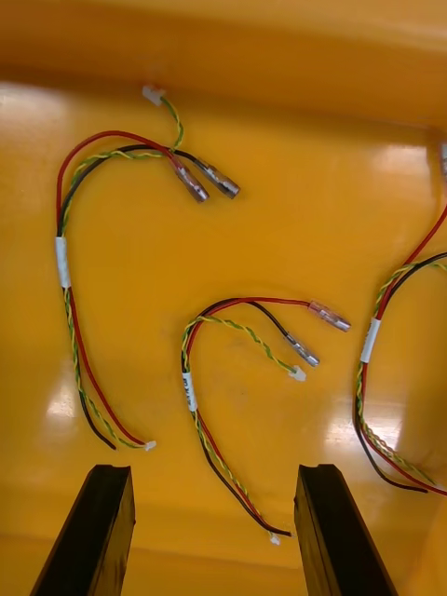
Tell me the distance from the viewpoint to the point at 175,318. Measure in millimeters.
About 181 millimetres.
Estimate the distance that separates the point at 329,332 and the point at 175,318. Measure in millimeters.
About 76 millimetres.
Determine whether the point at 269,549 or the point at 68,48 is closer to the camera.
The point at 68,48.
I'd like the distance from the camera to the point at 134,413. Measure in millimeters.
About 200 millimetres.
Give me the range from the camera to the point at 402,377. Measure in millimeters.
About 189 millimetres.
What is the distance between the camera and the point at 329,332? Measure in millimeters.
About 182 millimetres.
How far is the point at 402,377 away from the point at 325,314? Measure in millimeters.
About 57 millimetres.
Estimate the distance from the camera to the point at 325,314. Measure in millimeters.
About 175 millimetres.
